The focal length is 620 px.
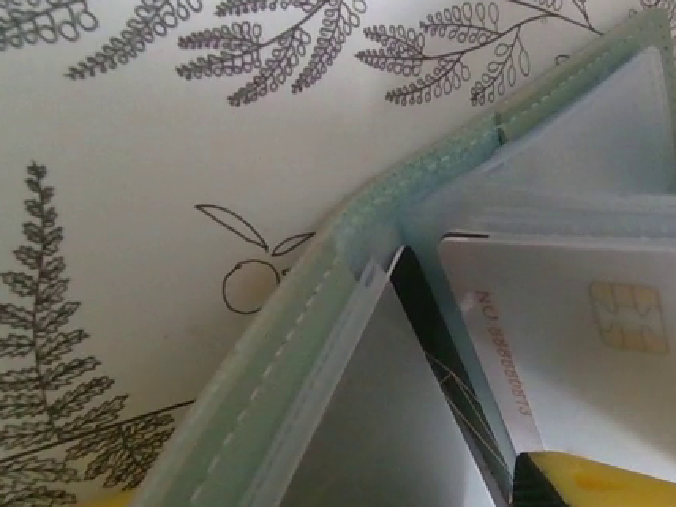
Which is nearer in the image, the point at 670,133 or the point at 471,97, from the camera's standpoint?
the point at 471,97

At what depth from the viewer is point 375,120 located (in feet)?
0.31

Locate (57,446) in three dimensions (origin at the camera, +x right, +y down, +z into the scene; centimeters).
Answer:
(-3.4, 2.3, 7.7)

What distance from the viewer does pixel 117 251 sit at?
77 millimetres

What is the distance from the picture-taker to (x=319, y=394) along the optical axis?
0.278 feet

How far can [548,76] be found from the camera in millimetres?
114

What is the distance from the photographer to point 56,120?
0.07m

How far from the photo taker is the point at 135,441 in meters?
0.08

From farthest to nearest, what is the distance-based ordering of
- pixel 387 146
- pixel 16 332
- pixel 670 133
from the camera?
pixel 670 133
pixel 387 146
pixel 16 332

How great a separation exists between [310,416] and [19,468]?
3.5cm

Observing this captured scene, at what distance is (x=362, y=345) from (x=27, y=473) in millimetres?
47

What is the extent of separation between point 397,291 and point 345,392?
1.8 centimetres

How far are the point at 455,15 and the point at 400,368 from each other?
5.9 centimetres

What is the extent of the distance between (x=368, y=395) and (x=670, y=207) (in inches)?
2.09

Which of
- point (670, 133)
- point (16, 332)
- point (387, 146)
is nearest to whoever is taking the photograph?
point (16, 332)

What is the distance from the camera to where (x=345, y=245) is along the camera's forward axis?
0.292ft

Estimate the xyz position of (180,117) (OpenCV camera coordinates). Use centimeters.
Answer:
(-1.9, -1.7, 7.8)

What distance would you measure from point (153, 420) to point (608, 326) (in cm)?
6.1

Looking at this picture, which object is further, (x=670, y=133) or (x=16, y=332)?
(x=670, y=133)

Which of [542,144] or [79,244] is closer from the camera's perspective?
[79,244]

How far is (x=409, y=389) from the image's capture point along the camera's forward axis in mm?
106

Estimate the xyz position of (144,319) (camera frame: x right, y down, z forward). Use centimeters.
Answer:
(-2.4, 0.8, 8.0)

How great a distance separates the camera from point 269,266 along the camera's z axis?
0.291 feet
